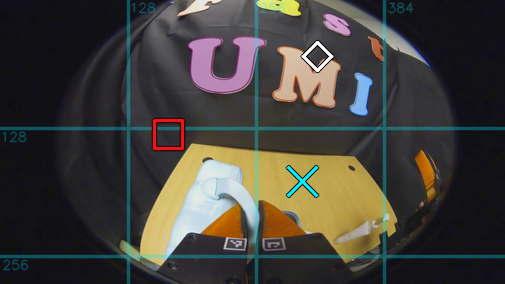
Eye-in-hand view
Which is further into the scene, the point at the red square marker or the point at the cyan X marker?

When the point at the red square marker and the point at the cyan X marker are compared by camera distance, the farther is the point at the red square marker.

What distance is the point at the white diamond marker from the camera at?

The point at the white diamond marker is at a depth of 426mm.

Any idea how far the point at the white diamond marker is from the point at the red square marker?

The Euclidean distance from the point at the white diamond marker to the point at the red square marker measures 878mm.

